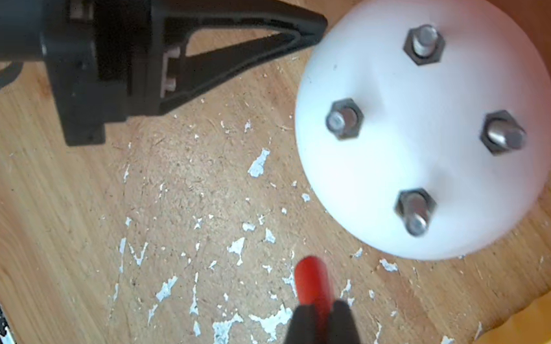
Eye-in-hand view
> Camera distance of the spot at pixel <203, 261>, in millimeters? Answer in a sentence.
Measured from the camera, the spot at pixel <203, 261> is 323 mm away.
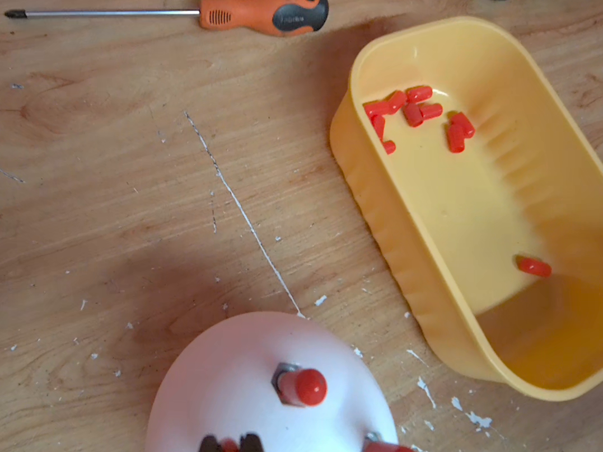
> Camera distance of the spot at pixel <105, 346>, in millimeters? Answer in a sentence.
Measured from the camera, the spot at pixel <105, 346> is 218 mm away.
